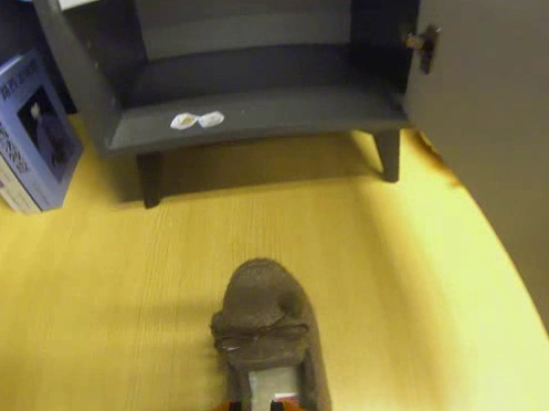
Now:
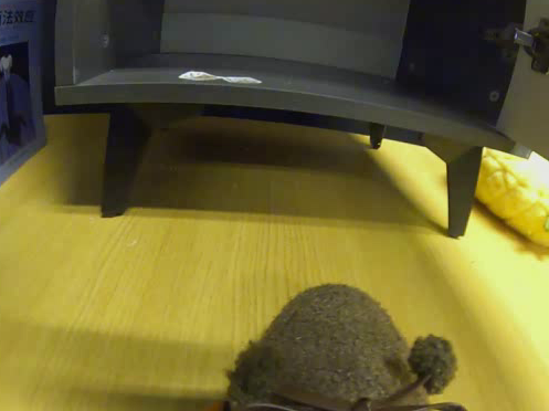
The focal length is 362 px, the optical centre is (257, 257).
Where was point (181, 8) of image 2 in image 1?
[155, 23]
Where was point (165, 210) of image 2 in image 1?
[188, 198]
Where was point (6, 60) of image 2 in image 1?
[34, 108]
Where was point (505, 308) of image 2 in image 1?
[418, 241]
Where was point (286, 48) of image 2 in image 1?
[250, 35]
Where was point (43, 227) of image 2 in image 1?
[114, 223]
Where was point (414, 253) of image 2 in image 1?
[356, 202]
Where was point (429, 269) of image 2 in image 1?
[364, 215]
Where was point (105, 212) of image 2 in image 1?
[147, 204]
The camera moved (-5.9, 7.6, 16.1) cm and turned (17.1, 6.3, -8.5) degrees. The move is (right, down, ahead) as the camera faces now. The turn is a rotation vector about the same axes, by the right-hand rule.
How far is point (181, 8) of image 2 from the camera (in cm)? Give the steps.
Match in image 1: (155, 23)
Lens distortion: too large to triangulate
Estimated depth ≈ 36.3 cm
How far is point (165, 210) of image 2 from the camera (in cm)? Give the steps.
Match in image 1: (188, 198)
Lens distortion: too large to triangulate
Estimated depth ≈ 28.6 cm
